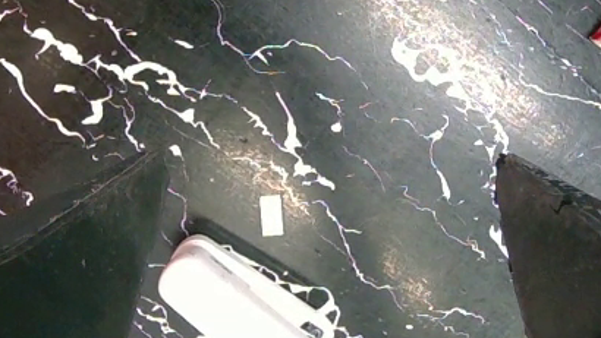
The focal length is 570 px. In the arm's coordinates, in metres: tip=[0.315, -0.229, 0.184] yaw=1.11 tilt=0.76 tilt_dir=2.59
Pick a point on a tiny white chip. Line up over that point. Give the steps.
Tiny white chip: pixel (270, 211)
Where the gripper would land: (303, 93)
Gap right in the image ≈ -0.018 m
Gap up in the image ≈ -0.069 m
Image right, in the arm's axes = (cos(yaw), sin(yaw)) = (cos(1.11), sin(1.11)) = (0.445, 0.896)
Image up, in the arm's axes = (-sin(yaw), cos(yaw)) = (-0.896, 0.445)
Move = gap right × image right + gap up × image up = -0.018 × (0.445, 0.896) + (-0.069) × (-0.896, 0.445) = (0.054, -0.047) m
New position = tip + move = (0.315, -0.229) + (0.054, -0.047) = (0.369, -0.276) m
Length of the move = √(0.054² + (-0.047)²) = 0.072 m
Lined up before moving (within 0.02 m)? 0.072 ≥ 0.02, so no
